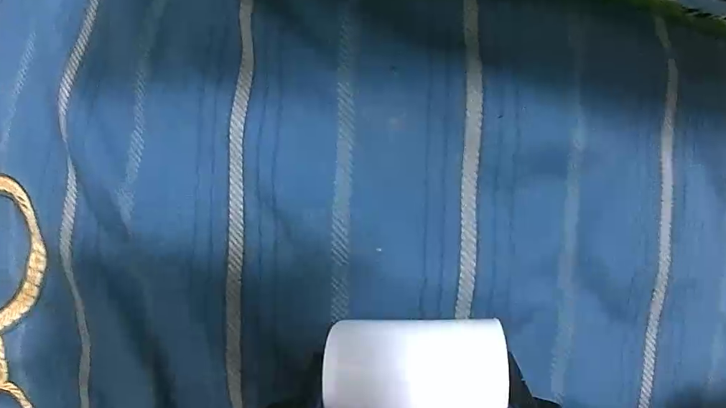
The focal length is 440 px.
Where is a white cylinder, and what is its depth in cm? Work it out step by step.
Location: (396, 381)
Edges: (322, 382), (508, 380)
Size in the image = √((508 − 322)² + (382 − 380)²) = 186 px
True size ≈ 4.2 cm
Distance from the camera = focal length × true size ÷ size in the image = 440 × 4.2 ÷ 186 = 9.9 cm
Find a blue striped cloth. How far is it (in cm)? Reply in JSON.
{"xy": [236, 167], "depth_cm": 11.1}
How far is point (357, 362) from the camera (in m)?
0.099
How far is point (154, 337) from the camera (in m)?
0.114
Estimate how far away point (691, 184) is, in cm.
11.8
